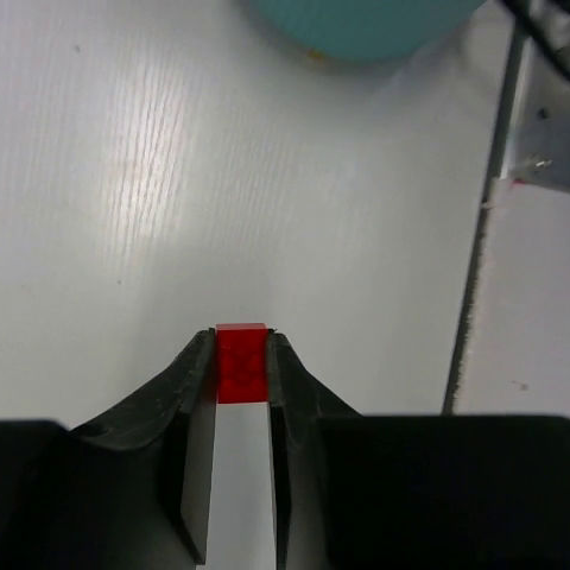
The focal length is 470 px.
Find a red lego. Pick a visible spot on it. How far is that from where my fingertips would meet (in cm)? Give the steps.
Where the fingertips would meet: pixel (242, 343), depth ≈ 14.9 cm
Red lego: pixel (241, 373), depth ≈ 14.5 cm
Forward = object depth − fingertip depth = 14.5 − 14.9 = -0.4 cm
Right of the fingertips ≈ 0.0 cm
Down from the fingertips ≈ 0.9 cm
Straight-line distance = √(forward² + right² + down²) = √((-0.4)² + 0.0² + 0.9²) = 1.0 cm
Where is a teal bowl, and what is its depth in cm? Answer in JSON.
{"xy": [352, 30], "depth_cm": 20.4}
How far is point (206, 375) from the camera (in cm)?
10.7
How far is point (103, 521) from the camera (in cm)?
4.7
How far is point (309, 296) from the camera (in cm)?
26.2
